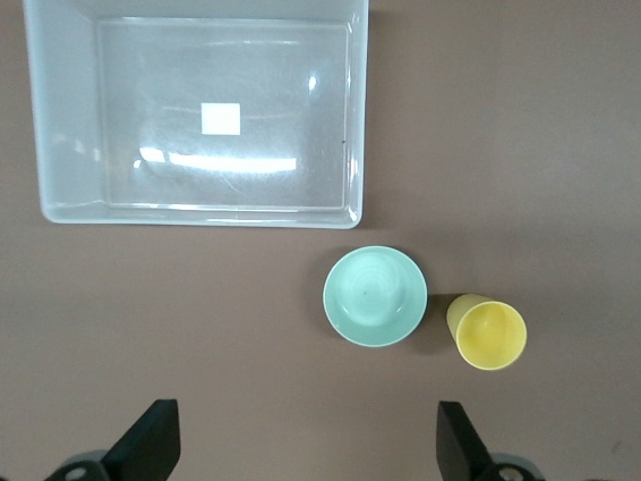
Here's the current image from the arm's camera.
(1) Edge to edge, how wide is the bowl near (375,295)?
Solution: roughly 12.4 cm
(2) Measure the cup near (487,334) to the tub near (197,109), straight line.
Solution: roughly 43.2 cm
